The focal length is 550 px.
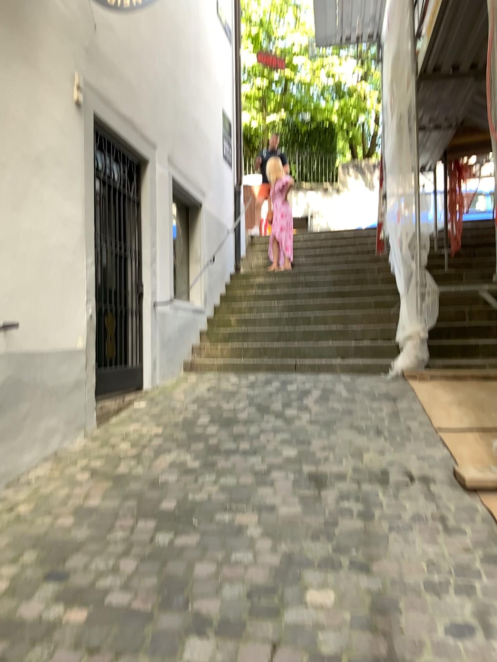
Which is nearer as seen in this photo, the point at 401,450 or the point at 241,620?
the point at 241,620

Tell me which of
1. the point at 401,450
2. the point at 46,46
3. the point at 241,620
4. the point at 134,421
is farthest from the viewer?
the point at 134,421

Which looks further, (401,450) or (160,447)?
(160,447)

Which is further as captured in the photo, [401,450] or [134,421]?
[134,421]

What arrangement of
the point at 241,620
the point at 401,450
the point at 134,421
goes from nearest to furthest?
the point at 241,620 < the point at 401,450 < the point at 134,421

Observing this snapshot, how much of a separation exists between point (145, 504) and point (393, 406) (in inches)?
86.7

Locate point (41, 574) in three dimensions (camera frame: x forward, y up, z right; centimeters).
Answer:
(208, -93, -79)

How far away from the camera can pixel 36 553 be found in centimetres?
224

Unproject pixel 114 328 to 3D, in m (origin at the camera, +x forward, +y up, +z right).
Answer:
(4.48, 0.01, -1.10)

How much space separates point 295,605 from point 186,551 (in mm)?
544

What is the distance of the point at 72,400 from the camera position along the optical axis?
365 centimetres

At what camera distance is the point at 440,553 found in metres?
2.07

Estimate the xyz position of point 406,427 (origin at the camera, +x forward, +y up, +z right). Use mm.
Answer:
(3627, -642, 1031)

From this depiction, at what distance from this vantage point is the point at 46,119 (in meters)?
3.39

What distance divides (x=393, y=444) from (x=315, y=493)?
84cm

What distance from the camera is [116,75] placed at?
4.34m

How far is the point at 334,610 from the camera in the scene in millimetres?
1776

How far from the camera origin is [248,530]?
2.32 metres

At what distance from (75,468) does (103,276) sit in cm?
167

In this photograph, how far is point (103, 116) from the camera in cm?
419

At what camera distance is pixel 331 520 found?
2385mm

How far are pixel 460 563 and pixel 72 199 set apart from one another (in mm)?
3108

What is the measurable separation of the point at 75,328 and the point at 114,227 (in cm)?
109
